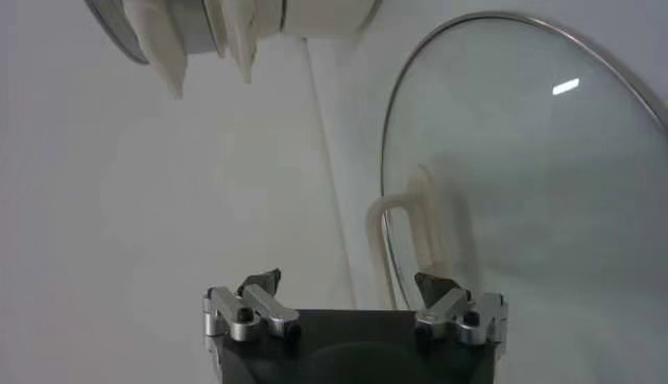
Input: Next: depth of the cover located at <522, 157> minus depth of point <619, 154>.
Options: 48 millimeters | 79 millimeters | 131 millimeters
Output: 48 millimeters
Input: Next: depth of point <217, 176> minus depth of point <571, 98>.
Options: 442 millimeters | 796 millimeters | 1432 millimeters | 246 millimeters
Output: 442 millimeters
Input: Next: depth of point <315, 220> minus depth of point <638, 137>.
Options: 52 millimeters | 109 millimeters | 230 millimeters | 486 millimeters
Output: 486 millimeters
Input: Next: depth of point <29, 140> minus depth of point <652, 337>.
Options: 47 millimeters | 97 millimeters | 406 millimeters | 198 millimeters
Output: 406 millimeters
